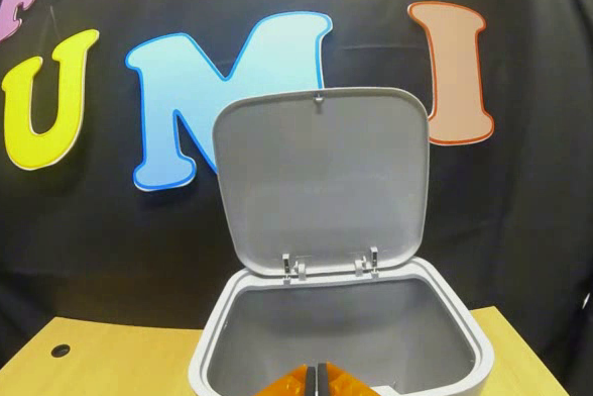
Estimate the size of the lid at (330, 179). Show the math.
Actual span ≈ 19.5 cm
Edges: (220, 189), (426, 172)
Apparent span = √((426 − 220)² + (189 − 172)²) = 207 px
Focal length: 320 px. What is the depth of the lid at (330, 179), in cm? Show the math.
Depth = focal length × actual span / apparent span = 320 × 19.5 / 207 = 30.1 cm
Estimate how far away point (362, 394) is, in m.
0.112
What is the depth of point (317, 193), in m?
0.300
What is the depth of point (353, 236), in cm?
32.2
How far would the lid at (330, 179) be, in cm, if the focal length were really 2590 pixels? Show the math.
Depth = focal length × actual span / apparent span = 2590 × 19.5 / 207 = 244.0 cm
